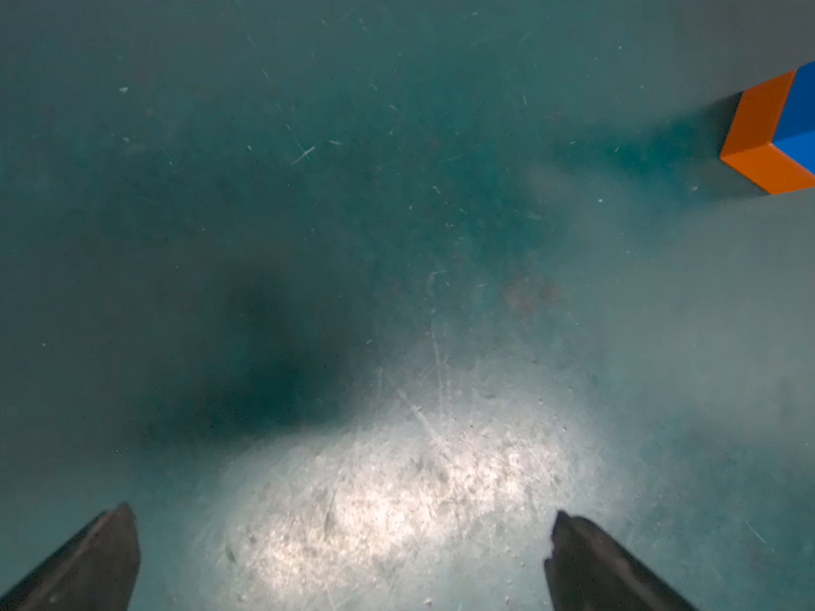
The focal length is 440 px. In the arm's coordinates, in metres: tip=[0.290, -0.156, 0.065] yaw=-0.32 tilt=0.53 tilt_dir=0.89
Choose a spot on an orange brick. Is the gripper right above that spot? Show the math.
Orange brick: at (758, 133)
Where the gripper would land: (314, 459)
Error right in the picture ≈ 0.169 m
Error up in the picture ≈ 0.111 m
Picture right, in the arm's axes = (cos(yaw), sin(yaw)) = (cos(-0.32), sin(-0.32)) = (0.949, -0.315)
Picture up, in the arm's axes = (-sin(yaw), cos(yaw)) = (0.315, 0.949)
Move = error right × picture right + error up × picture up = 0.169 × (0.949, -0.315) + 0.111 × (0.315, 0.949) = (0.195, 0.052) m
New position = tip + move = (0.290, -0.156) + (0.195, 0.052) = (0.485, -0.104) m
Length of the move = √(0.195² + 0.052²) = 0.202 m
Lined up (within 0.02 m)? 0.202 ≥ 0.02, so no
